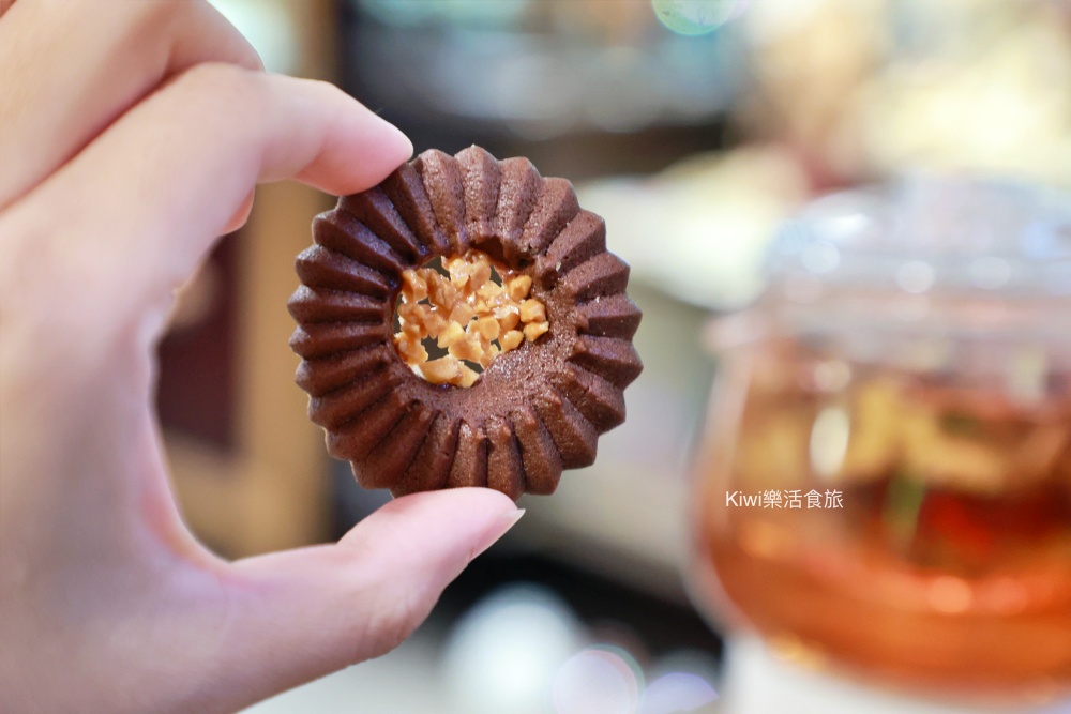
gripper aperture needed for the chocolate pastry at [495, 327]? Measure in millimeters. 46 millimeters
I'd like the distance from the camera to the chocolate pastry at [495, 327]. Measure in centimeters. 19.6 centimeters
